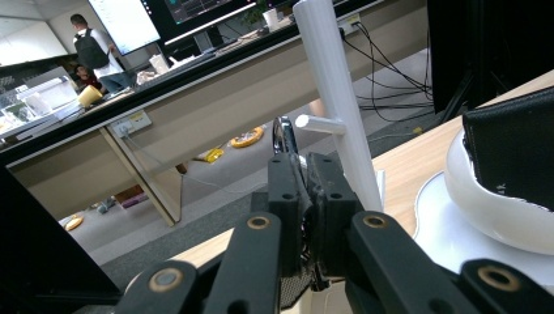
How far is the short side peg at (319, 123) from where the picture was taken, in centimetres?
=> 13
Quick one: pixel (46, 30) or pixel (333, 237), which is farther out from the camera?
=> pixel (46, 30)
distance from camera to pixel (182, 104), in centimetres?
=> 145
Quick one: depth of pixel (197, 202), in centimetres?
=> 192
